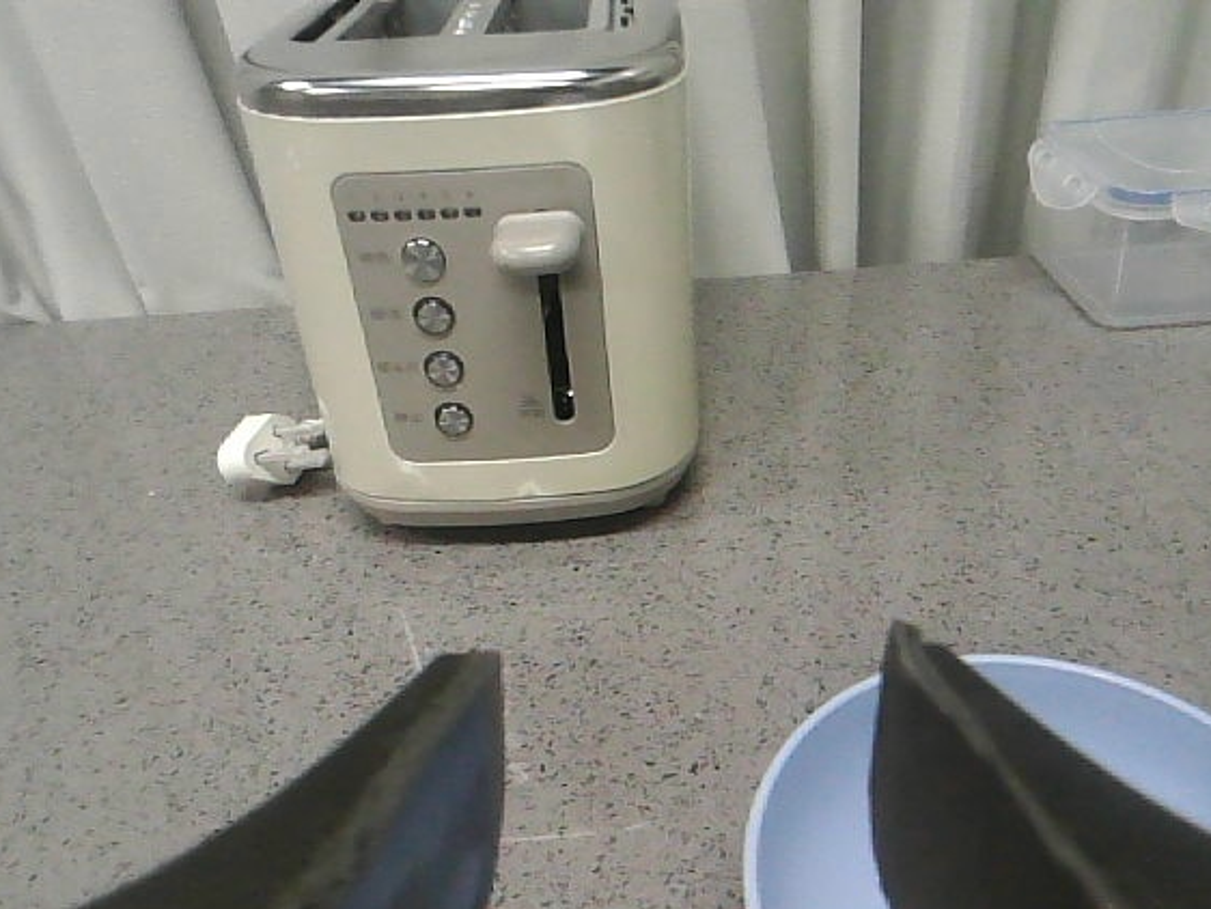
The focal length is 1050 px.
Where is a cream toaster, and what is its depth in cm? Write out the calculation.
Location: (472, 160)
Edge pixels: (283, 267), (688, 251)
Size in the image = sqrt((688 - 283)**2 + (267 - 251)**2) = 405 px
True size ~ 13.9 cm
Distance = focal length * true size / size in the image = 1050 * 13.9 / 405 = 36.0 cm
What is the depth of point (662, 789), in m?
0.322
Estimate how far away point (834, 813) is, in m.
0.274
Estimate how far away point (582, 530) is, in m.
0.431
